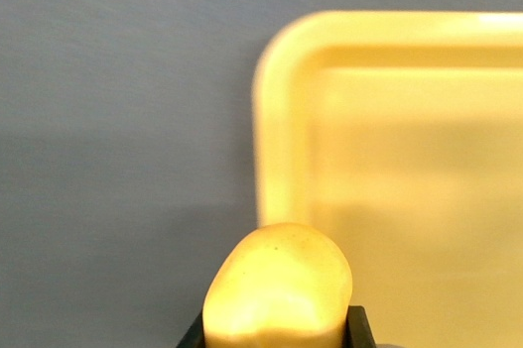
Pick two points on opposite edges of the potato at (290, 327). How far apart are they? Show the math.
Actual span ~ 5.0 cm
Opposite edges: (202, 327), (344, 327)
Apparent span = 344 - 202 = 142 px
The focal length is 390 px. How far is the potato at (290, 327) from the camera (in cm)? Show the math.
Depth = focal length * actual span / apparent span = 390 * 5.0 / 142 = 13.7 cm
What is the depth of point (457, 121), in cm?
20.5
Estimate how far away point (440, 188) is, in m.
0.217
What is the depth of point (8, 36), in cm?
19.3
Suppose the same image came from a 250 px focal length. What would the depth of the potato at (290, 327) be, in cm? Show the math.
Depth = focal length * actual span / apparent span = 250 * 5.0 / 142 = 8.8 cm
